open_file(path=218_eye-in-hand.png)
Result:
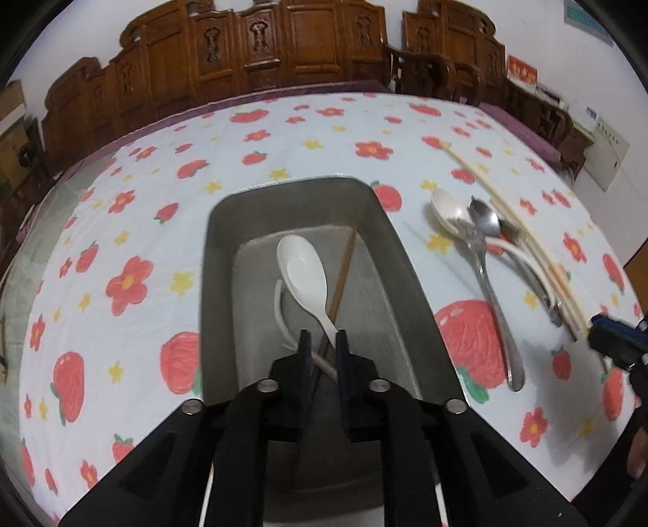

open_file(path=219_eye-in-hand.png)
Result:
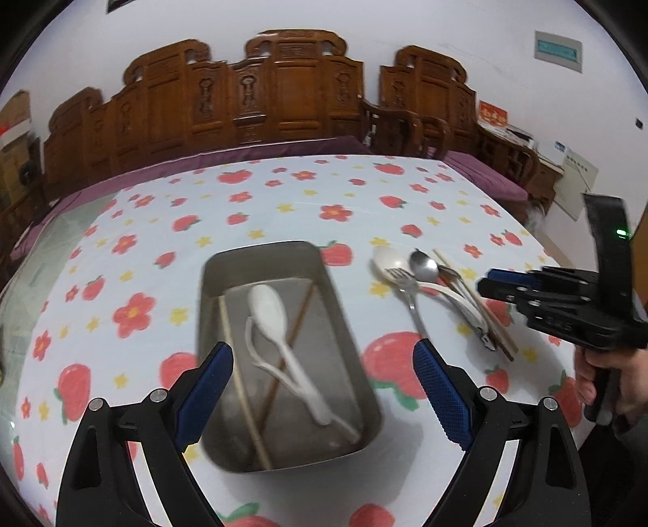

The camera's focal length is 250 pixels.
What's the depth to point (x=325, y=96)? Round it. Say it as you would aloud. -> One hundred three centimetres
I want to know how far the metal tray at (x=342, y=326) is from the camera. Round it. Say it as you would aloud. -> Twenty-one centimetres
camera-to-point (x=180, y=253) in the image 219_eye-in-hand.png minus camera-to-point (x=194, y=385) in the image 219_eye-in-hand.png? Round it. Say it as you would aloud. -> Twenty-five centimetres
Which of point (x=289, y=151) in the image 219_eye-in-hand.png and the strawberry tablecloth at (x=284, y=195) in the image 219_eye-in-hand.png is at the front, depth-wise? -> The strawberry tablecloth at (x=284, y=195) in the image 219_eye-in-hand.png
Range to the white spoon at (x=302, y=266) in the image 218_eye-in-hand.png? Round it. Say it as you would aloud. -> Eighteen centimetres
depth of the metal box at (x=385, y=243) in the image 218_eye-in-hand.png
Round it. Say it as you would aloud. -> Seventeen centimetres
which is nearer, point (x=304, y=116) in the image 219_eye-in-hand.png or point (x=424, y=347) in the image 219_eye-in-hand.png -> Point (x=424, y=347) in the image 219_eye-in-hand.png
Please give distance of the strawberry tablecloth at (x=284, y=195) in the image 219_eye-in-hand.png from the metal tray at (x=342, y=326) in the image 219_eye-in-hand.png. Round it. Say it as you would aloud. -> Thirty-two centimetres
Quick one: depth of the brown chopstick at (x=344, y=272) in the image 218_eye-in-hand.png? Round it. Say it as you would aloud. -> Twenty centimetres
